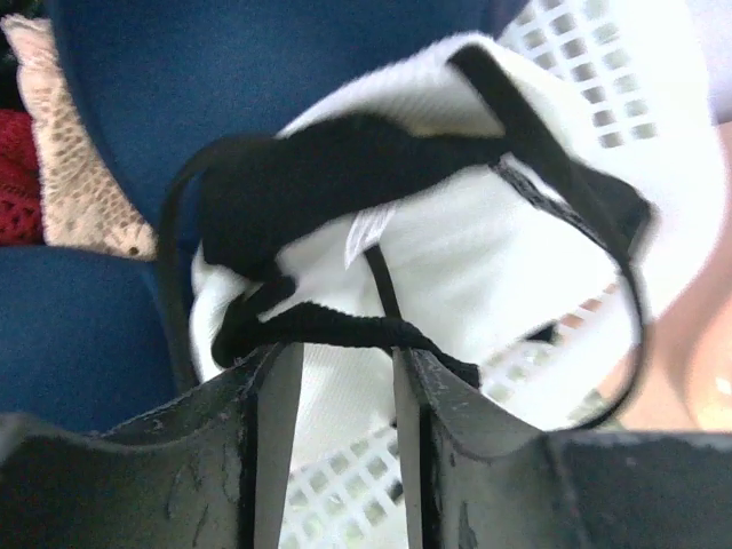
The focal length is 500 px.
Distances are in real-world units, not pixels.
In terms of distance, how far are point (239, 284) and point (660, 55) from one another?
17.2 cm

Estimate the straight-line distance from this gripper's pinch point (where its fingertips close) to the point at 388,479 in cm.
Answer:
6.6

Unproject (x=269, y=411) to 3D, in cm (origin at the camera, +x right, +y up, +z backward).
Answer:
(-1.9, -2.7, -9.6)

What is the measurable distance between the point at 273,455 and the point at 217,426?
0.091ft

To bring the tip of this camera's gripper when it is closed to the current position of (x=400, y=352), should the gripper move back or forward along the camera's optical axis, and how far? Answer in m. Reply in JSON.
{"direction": "back", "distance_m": 0.031}

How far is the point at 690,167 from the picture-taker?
0.19 meters

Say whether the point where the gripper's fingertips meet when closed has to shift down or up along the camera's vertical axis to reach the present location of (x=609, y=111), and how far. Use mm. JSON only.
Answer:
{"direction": "up", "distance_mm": 85}

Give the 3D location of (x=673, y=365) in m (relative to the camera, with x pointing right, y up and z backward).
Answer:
(0.133, -0.039, -0.211)

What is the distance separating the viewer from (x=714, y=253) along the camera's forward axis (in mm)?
234

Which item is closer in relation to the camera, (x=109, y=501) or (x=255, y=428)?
(x=109, y=501)

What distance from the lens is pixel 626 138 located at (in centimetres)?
20.4

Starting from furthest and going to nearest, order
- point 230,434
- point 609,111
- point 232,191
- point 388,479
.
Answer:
point 609,111
point 388,479
point 232,191
point 230,434

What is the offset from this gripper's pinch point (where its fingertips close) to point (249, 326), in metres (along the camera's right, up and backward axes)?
(-0.023, 0.006, 0.029)

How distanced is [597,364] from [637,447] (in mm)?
166

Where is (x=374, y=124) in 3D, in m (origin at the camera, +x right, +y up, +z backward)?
(0.002, 0.035, -0.113)

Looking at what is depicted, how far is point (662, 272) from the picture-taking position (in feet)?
0.63

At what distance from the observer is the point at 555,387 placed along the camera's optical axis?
17.9 centimetres

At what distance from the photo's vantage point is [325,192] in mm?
114

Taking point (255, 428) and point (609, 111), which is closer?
point (255, 428)

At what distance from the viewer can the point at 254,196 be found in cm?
11.1

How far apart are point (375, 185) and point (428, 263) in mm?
54

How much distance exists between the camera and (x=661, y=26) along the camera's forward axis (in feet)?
0.58

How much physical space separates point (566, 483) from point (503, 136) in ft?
0.33

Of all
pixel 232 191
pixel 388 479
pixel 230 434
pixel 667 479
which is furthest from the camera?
pixel 388 479

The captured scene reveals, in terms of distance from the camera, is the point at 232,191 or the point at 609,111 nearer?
the point at 232,191

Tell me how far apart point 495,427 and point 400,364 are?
40mm

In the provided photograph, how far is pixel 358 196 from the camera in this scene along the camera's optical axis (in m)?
0.12
